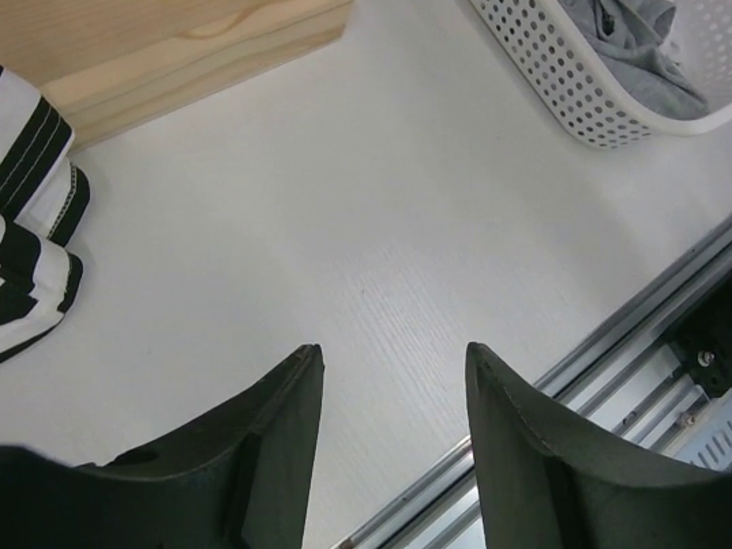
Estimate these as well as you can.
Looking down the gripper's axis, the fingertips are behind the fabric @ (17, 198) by 14 cm.
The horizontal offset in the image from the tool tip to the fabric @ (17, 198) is 20 cm left.
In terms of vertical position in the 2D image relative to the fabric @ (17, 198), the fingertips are further down.
